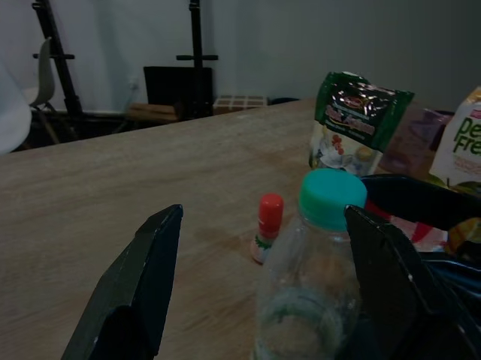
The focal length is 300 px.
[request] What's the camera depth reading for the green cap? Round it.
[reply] approximately 15 centimeters
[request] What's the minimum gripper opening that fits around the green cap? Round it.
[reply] approximately 3 centimeters
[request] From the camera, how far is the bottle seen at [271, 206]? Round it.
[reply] approximately 35 centimeters
